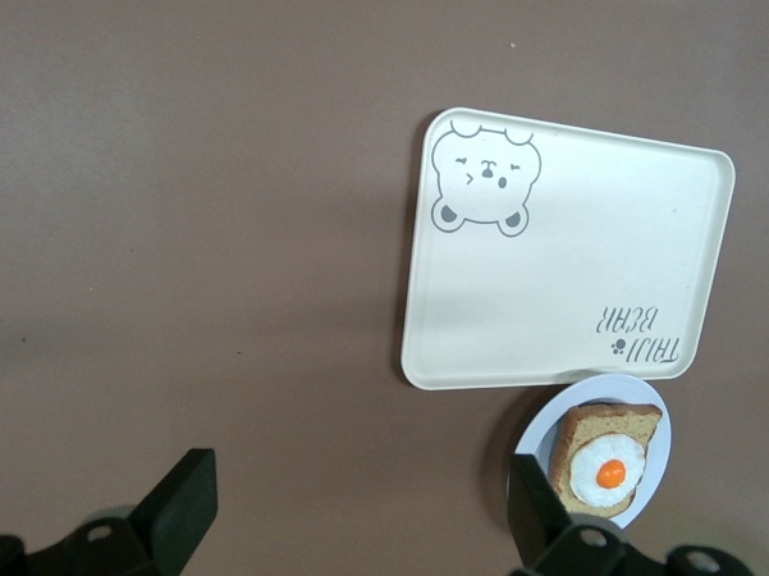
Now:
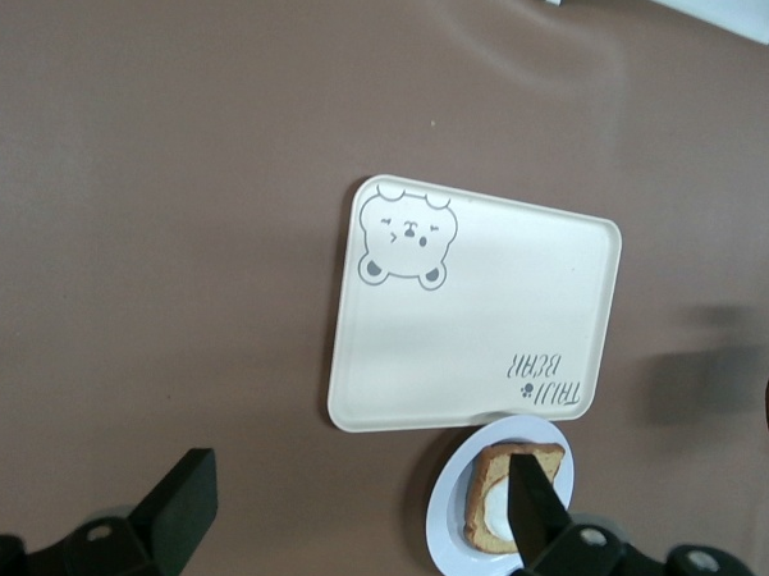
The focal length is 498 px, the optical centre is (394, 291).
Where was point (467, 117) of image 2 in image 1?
[553, 35]
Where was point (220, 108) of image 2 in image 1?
[278, 40]
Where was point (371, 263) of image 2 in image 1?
[445, 208]
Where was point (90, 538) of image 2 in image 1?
on the gripper
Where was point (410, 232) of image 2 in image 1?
[487, 172]
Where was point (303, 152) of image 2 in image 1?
[369, 86]
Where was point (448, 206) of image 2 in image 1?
[530, 142]
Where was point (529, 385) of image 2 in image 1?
[620, 341]
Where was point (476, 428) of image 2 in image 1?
[562, 387]
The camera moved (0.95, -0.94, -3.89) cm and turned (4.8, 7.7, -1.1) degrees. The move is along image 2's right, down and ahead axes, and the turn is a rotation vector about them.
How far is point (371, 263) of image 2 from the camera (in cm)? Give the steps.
In image 1: (445, 208)
Lens distortion: small
With the camera's turn undone = (445, 208) rotated by (-4.8, -7.7, 1.1) degrees = (379, 251)
Parallax in y = 251 - 263 = -12 px
Pixels from centre = 251 - 291 = -40 px
Depth = (focal length * move down - pixels from centre * move ahead) / parallax = (498 * (-0.94) - (-40) * (-3.89)) / (-12) = (-468.12 - 155.6) / (-12) = -623.72 / (-12) = 52.0 cm
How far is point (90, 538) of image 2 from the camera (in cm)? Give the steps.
In image 1: it moves with the camera, so can't triangulate
Estimated depth ≈ 10.4 cm
